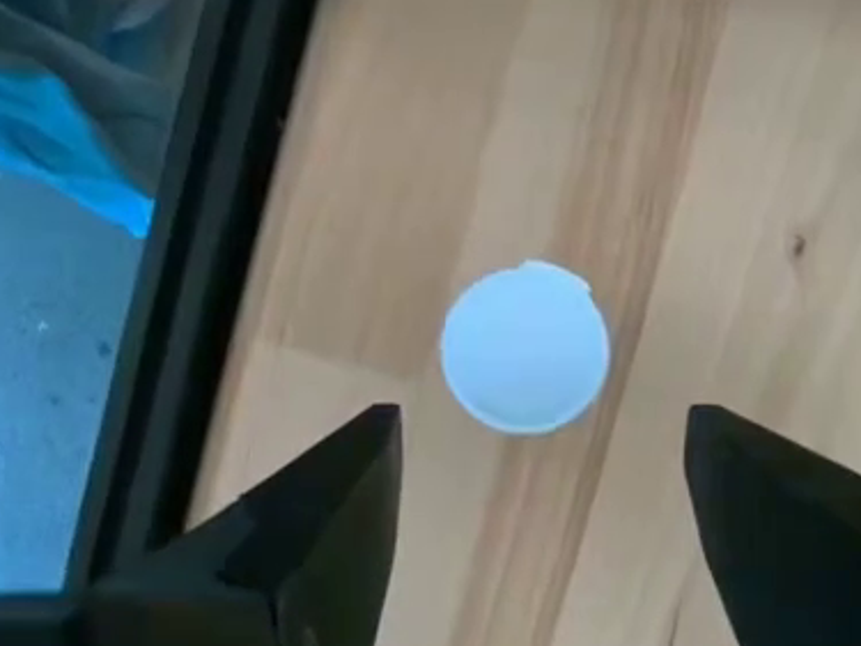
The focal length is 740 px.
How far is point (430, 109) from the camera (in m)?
0.18
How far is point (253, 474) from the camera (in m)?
0.19
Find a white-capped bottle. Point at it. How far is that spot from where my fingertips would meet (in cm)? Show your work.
Where the fingertips would meet: at (552, 441), depth ≈ 10.9 cm
White-capped bottle: at (529, 350), depth ≈ 11.4 cm
Ahead = object depth − fingertip depth = 11.4 − 10.9 = 0.5 cm
Right of the fingertips ≈ -0.3 cm
Down from the fingertips ≈ -1.3 cm
Straight-line distance = √(ahead² + right² + down²) = √(0.5² + (-0.3)² + (-1.3)²) = 1.4 cm
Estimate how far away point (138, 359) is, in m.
0.18
